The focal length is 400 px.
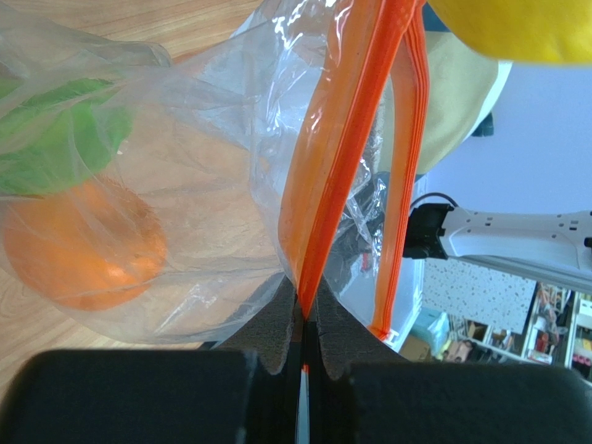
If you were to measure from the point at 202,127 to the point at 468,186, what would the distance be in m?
0.76

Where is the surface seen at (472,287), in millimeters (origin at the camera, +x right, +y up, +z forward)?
(1253, -463, 2796)

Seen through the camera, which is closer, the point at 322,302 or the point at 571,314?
the point at 322,302

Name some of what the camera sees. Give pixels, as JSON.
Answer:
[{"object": "orange-red zipper", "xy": [343, 139]}]

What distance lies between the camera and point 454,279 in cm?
285.3

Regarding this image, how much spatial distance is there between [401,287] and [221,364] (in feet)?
3.29

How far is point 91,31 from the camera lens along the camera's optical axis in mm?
265

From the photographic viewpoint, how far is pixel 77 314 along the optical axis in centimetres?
29.5

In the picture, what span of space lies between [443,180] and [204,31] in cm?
74.5

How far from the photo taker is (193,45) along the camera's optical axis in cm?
33.2

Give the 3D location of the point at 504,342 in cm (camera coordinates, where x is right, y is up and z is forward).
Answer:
(227.8, -131.9, 427.2)

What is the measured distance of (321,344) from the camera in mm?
80

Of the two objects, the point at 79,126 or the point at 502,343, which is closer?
the point at 79,126

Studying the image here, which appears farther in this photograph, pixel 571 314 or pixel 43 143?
pixel 571 314

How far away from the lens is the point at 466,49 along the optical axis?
0.51 metres

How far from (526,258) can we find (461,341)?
4.36 metres

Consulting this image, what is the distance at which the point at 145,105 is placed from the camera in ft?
0.99

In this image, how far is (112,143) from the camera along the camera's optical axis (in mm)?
287
